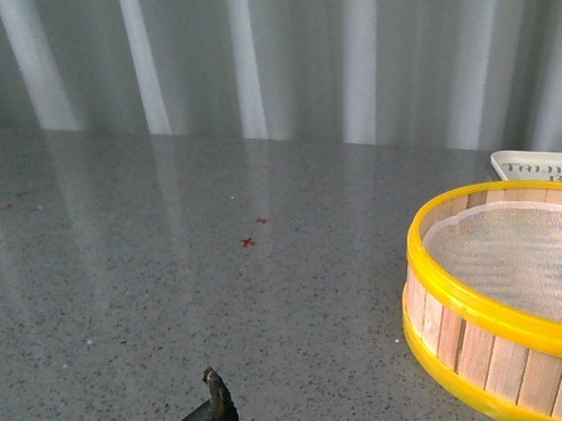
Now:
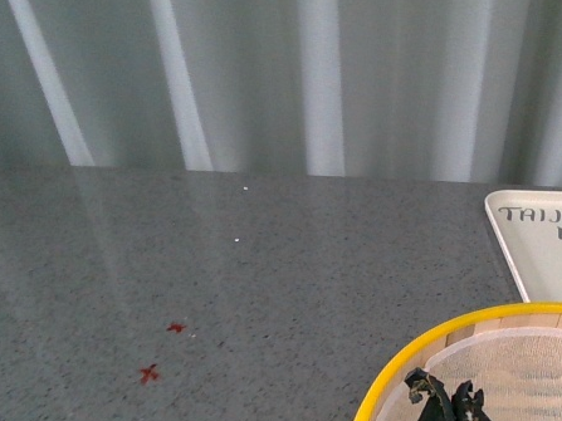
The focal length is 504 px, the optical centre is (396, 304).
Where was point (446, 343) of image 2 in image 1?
[468, 204]
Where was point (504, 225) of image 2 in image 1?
[507, 173]
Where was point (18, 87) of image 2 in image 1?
[115, 68]
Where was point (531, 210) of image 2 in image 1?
[528, 165]
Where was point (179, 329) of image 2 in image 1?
[264, 222]
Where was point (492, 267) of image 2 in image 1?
hidden
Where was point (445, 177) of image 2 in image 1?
[458, 145]
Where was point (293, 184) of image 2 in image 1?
[333, 148]
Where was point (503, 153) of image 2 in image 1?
[506, 125]
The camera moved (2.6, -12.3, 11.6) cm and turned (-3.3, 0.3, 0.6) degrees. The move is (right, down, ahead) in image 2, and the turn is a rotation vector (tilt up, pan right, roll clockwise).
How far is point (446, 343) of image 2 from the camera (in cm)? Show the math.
Same point in image 1: (468, 204)
Lens distortion: small
Corrected for the turn = (468, 204) rotated by (3.3, -0.3, -0.6) degrees = (465, 173)
Parallax in y = 173 − 343 = -170 px
Pixels from centre = 173 − 304 = -131 px
Depth = (focal length × move down − pixels from centre × move ahead) / parallax = (504 × (-12.3) − (-131) × 11.6) / (-170) = (-6199.2 − (-1519.6)) / (-170) = -4679.6 / (-170) = 27.5 cm
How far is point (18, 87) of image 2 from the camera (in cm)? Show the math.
Same point in image 1: (115, 68)
Lens distortion: small
Corrected for the turn = (115, 68) rotated by (3.3, -0.3, -0.6) degrees = (101, 34)
Parallax in x = 101 − 18 = 83 px
Pixels from centre = 101 − 396 = -295 px
Depth = (focal length × move right − pixels from centre × move ahead) / parallax = (504 × 2.6 − (-295) × 11.6) / 83 = (1310.4 − (-3422)) / 83 = 4732.4 / 83 = 57.0 cm
